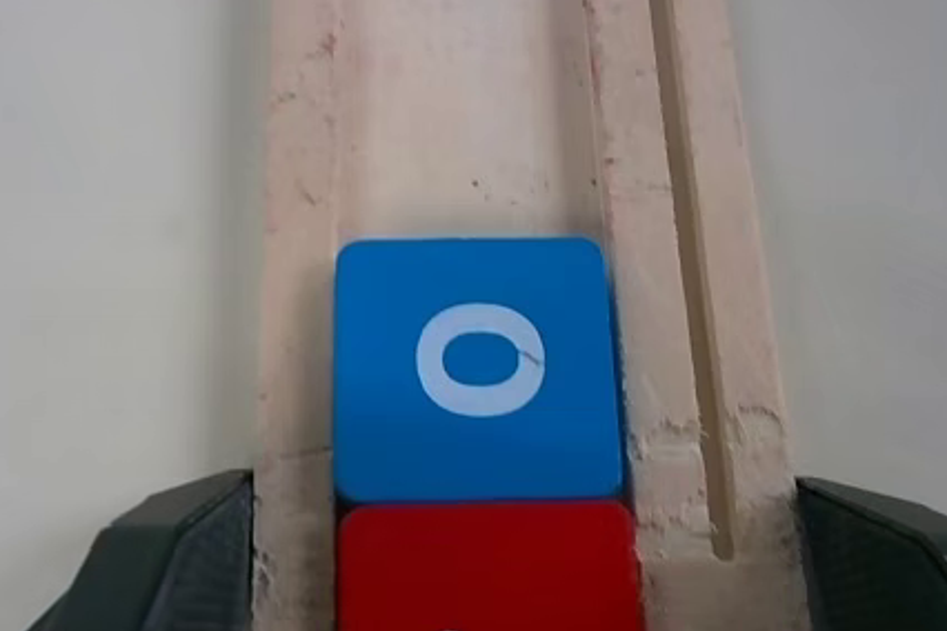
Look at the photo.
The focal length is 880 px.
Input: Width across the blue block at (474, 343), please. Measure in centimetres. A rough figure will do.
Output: I'd say 3 centimetres.
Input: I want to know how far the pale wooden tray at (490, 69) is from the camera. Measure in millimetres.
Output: 117 millimetres from the camera.
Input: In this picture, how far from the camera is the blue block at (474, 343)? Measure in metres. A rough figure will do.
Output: Roughly 0.10 metres from the viewpoint.
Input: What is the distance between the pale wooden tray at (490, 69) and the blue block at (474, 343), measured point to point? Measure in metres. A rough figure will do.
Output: Around 0.04 metres.
